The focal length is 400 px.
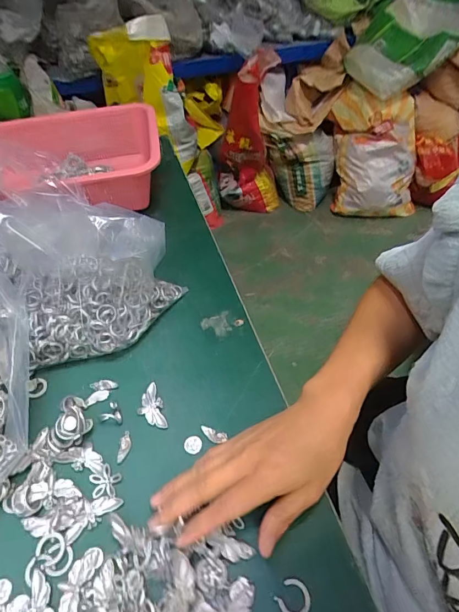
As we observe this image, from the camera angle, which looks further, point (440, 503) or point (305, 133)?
point (305, 133)

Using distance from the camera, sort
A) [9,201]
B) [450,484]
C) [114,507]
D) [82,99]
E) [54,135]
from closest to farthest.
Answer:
[450,484]
[114,507]
[9,201]
[54,135]
[82,99]

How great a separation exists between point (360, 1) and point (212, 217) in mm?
1070

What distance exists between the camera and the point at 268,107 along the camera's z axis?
164.1 cm

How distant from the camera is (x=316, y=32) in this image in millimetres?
1646

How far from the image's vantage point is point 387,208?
67.98 inches

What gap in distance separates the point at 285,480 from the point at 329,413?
64 millimetres

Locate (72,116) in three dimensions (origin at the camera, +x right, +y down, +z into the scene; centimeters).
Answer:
(-25.7, -31.1, 65.2)

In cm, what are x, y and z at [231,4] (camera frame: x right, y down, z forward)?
(1.0, -117.5, 155.0)

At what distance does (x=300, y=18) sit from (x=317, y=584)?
1.96 meters

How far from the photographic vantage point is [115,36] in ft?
4.22

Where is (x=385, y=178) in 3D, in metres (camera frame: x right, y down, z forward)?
(0.651, -0.531, 1.657)

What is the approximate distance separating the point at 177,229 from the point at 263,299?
921mm

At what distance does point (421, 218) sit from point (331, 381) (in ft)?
5.10

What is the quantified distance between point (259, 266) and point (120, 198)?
1.10m

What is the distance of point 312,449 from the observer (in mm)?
289

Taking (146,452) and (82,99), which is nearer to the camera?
(146,452)

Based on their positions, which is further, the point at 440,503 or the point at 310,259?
the point at 310,259

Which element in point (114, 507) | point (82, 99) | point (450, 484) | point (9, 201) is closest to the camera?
point (450, 484)

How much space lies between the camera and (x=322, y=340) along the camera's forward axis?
1272 mm

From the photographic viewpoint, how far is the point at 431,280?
0.29 metres

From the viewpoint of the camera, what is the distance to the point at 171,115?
4.826 ft

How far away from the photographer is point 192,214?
610 mm
